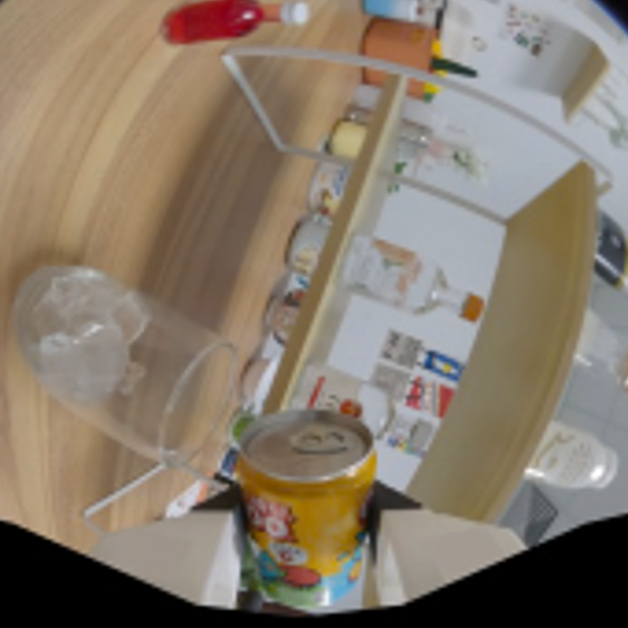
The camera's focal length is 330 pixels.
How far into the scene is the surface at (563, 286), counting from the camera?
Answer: About 18.1 cm
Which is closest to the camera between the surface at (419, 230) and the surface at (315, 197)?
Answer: The surface at (315, 197)
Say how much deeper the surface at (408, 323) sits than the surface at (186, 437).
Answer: About 181.8 cm
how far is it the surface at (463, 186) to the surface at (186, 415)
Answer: About 191.5 cm
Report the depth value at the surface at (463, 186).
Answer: About 162.2 cm
